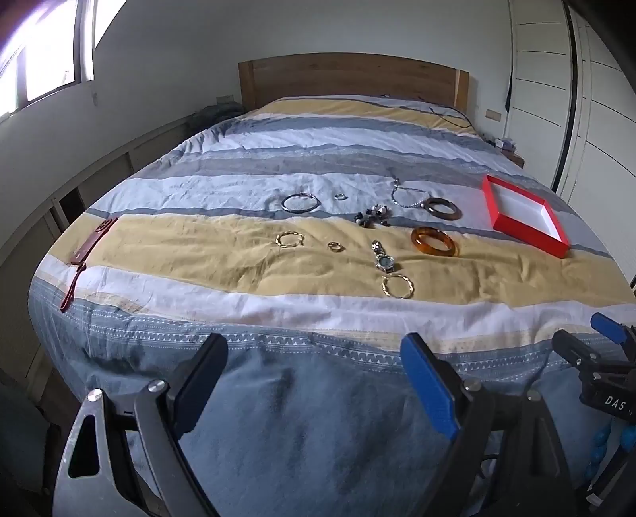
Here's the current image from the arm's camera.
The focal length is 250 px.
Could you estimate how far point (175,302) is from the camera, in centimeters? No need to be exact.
Approximately 27 centimeters
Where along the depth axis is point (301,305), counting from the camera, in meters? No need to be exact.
Approximately 0.27 meters
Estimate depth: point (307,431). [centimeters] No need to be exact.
Approximately 14 centimeters
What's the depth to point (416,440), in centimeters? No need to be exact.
Approximately 14 centimeters
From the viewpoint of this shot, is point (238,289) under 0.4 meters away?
Yes
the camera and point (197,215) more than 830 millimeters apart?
No
